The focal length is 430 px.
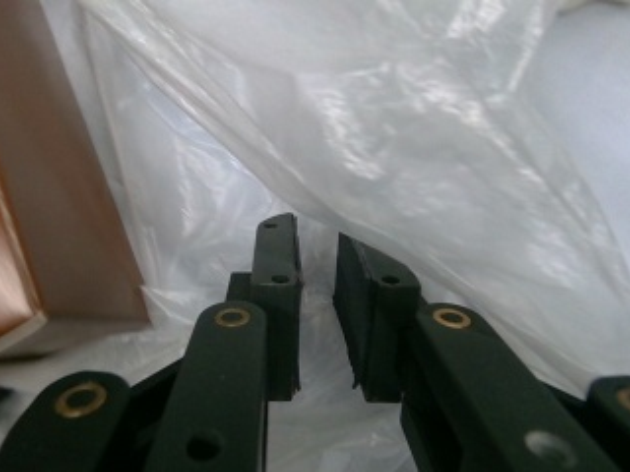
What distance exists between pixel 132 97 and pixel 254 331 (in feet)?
0.32

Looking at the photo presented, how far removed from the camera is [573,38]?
13.0 cm

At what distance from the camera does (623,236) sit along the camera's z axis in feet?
0.40

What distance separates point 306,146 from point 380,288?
0.185 ft

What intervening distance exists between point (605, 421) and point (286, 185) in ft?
0.28

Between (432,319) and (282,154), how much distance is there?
0.219 feet

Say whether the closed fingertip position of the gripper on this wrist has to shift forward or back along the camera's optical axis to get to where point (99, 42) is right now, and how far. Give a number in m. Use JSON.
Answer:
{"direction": "forward", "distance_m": 0.023}

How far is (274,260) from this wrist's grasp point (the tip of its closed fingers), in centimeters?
2.7

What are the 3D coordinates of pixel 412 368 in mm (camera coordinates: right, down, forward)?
(17, 23, 77)

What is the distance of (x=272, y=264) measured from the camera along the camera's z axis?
8.5cm

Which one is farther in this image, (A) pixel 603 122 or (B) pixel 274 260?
(A) pixel 603 122

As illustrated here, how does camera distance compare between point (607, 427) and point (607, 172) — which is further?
point (607, 172)

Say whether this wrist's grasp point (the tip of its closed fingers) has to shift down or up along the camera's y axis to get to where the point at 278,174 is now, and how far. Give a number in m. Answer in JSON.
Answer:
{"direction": "up", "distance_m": 0.024}

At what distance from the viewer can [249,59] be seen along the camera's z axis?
129 mm

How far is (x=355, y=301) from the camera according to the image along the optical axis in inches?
3.52

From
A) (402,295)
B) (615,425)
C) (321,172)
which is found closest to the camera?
(615,425)

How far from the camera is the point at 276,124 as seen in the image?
0.402ft

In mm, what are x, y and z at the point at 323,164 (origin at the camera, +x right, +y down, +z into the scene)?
(2, -20, 119)

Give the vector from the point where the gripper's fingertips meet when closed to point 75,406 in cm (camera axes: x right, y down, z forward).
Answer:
(-3.2, 1.7, -5.7)

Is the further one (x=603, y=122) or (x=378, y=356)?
(x=603, y=122)

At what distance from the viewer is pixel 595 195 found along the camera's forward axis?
12.2cm

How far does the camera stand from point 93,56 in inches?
5.34

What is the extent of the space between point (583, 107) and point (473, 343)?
94mm

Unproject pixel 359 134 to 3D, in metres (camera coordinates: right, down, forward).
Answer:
(0.012, -0.028, 0.121)

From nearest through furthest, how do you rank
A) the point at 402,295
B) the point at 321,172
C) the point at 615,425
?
the point at 615,425, the point at 402,295, the point at 321,172

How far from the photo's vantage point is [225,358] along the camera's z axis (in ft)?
0.20
